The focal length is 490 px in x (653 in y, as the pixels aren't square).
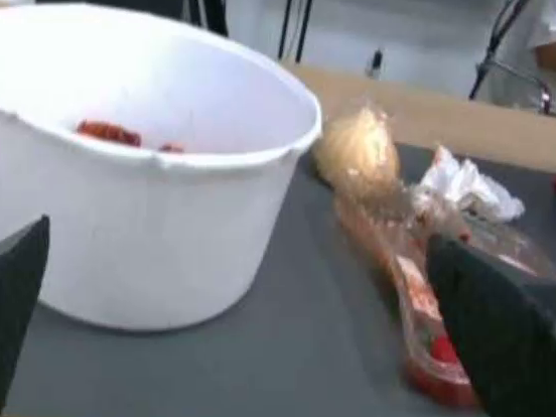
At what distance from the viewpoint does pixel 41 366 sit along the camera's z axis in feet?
0.780

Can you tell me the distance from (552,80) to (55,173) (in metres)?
2.116

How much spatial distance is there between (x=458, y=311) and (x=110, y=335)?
20.7cm

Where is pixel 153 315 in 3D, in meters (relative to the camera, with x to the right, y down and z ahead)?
(-0.072, 0.046, 0.274)

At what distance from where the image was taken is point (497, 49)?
221.0 centimetres

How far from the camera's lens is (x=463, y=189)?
522mm

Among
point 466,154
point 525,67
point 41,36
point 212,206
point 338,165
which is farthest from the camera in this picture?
point 525,67

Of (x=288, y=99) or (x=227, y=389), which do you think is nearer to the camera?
(x=227, y=389)

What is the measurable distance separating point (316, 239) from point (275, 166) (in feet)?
0.523

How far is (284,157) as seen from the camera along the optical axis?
26.4cm

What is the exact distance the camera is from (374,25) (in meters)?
3.172

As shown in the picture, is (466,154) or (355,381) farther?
(466,154)

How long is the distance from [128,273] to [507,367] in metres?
0.198

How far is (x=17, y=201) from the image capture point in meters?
0.241

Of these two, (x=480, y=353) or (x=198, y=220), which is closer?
(x=480, y=353)

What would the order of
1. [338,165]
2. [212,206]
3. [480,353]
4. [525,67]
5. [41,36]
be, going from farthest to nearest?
1. [525,67]
2. [338,165]
3. [41,36]
4. [212,206]
5. [480,353]

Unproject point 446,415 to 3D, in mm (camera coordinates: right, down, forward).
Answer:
(97, 91, 299)

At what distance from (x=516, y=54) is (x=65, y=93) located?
2.106 metres

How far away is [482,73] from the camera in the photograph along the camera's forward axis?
89.00 inches

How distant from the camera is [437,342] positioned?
0.996ft

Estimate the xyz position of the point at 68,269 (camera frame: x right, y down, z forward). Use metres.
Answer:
(-0.114, 0.025, 0.252)

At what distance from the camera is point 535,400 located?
0.096 metres

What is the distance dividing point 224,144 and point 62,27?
0.472ft
